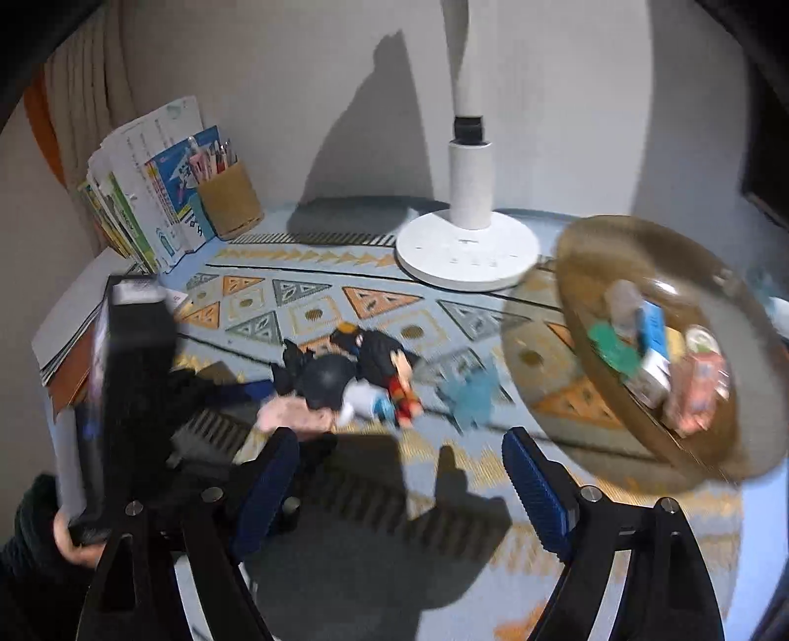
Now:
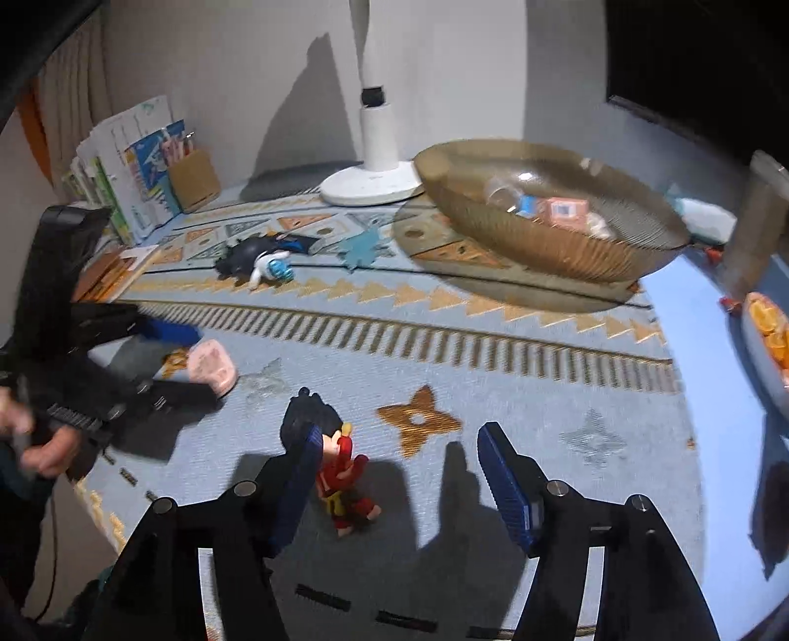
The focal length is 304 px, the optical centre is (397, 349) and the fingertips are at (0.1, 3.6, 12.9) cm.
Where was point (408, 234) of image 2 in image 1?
[523, 359]
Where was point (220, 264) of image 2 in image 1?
[281, 374]
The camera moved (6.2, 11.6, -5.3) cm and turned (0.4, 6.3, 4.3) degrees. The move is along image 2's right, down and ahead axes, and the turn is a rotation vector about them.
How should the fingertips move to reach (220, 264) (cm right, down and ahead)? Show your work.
Match in image 1: (281, 374)
Lens distortion: too large to triangulate
Depth ≈ 25.9 cm
Right of the camera ≈ -17.7 cm
Down from the camera ≈ -8.5 cm
Offset = (right, down, depth) - fingertips = (-17.7, -8.5, 25.9) - (0.1, 3.6, 12.9) = (-17.8, -12.1, 13.0) cm
If I closed now, would that point be between the fingertips? no
